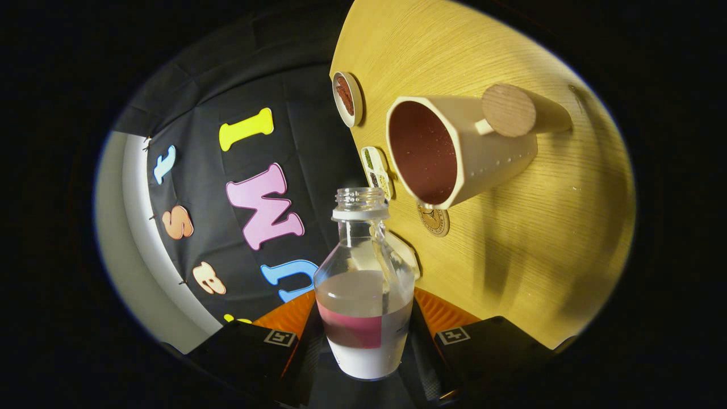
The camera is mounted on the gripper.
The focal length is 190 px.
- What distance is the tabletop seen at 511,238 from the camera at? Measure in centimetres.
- 15.8 centimetres
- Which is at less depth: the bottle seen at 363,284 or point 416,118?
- the bottle seen at 363,284
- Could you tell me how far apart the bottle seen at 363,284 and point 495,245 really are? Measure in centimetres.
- 18.5 centimetres
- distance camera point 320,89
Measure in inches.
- 26.4 inches
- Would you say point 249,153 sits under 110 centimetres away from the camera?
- yep
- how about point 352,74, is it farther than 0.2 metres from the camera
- yep
